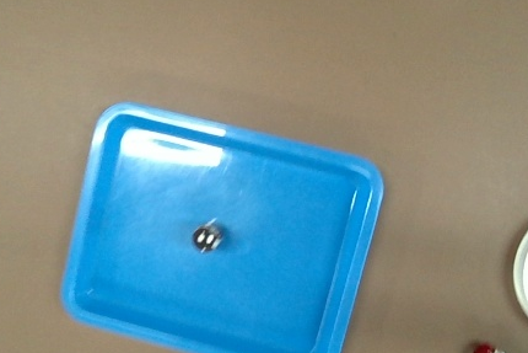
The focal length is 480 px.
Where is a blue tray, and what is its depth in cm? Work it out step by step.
Location: (263, 301)
Opposite edges: (79, 207), (360, 277)
Size in pixels = sqrt((360 - 79)^2 + (277 - 207)^2) = 290 px
Real size ≈ 33.4 cm
Depth = focal length * real size / size in pixels = 480 * 33.4 / 290 = 55.3 cm
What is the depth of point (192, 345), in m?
0.557
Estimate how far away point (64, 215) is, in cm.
58.4
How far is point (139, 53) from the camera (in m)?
0.564
